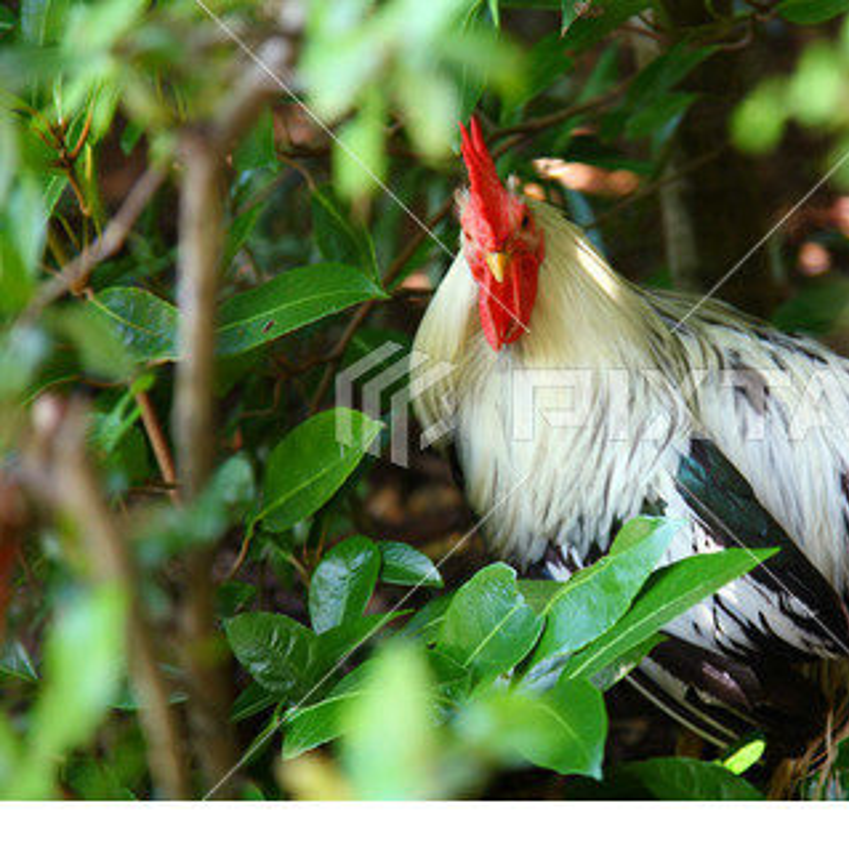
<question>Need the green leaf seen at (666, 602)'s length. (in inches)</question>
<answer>4 inches</answer>
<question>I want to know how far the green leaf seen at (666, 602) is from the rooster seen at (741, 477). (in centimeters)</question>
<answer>19 centimeters</answer>
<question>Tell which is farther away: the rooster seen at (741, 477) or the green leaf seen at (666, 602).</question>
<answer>the rooster</answer>
